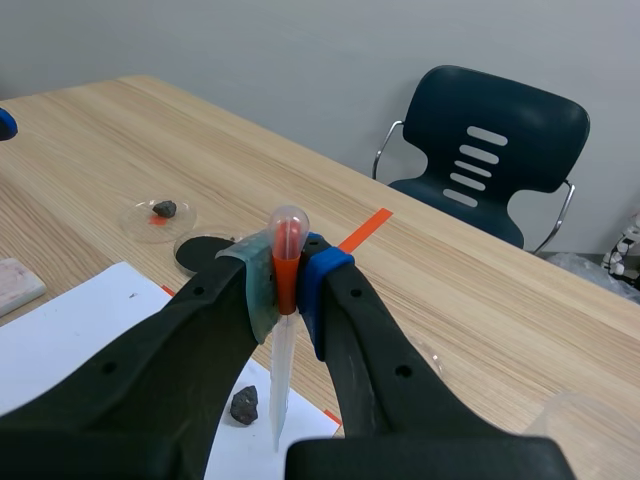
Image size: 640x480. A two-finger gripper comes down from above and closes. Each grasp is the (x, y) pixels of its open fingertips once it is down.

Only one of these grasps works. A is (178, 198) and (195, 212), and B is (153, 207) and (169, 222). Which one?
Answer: B

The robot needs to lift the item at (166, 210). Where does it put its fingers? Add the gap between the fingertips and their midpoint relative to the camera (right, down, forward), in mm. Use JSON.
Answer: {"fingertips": [[144, 224], [188, 201]], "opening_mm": 71, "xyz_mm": [-209, -34, 513]}

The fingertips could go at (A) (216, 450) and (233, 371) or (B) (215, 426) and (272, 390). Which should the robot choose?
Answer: B

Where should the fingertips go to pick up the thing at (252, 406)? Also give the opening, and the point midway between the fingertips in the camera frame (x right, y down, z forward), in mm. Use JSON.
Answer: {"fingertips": [[217, 409], [269, 405]], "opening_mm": 44, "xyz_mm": [-70, 145, 333]}

